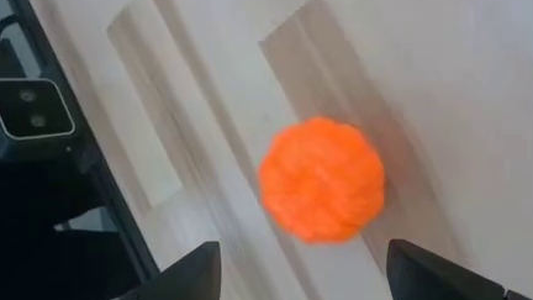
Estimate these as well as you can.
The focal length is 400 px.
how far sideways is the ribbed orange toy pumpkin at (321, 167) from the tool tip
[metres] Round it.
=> Right by 0.01 meters.
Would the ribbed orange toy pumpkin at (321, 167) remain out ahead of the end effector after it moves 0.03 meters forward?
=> Yes.
